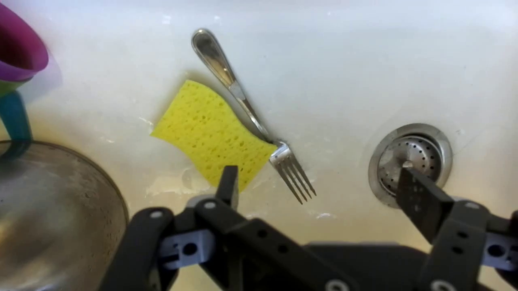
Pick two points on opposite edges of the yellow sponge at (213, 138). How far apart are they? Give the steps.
Physical size: about 12.0 cm
Opposite edges: (171, 103), (256, 173)
Apparent size = sqrt((256 - 171)^2 + (173 - 103)^2) = 110 px
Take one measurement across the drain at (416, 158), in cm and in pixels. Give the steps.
Physical size: about 11.1 cm
Opposite edges: (369, 181), (449, 143)
Apparent size = sqrt((449 - 369)^2 + (181 - 143)^2) = 89 px
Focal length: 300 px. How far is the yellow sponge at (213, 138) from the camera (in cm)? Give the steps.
Distance from the camera = focal length * physical size / apparent size = 300 * 12.0 / 110 = 32.7 cm
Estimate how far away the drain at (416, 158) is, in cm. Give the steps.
Distance from the camera = focal length * physical size / apparent size = 300 * 11.1 / 89 = 37.4 cm
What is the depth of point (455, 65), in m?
0.338
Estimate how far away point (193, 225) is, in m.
0.111
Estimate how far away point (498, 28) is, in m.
0.329
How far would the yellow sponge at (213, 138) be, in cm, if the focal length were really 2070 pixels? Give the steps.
Distance from the camera = focal length * physical size / apparent size = 2070 * 12.0 / 110 = 225.8 cm
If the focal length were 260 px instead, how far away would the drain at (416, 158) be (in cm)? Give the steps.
Distance from the camera = focal length * physical size / apparent size = 260 * 11.1 / 89 = 32.4 cm
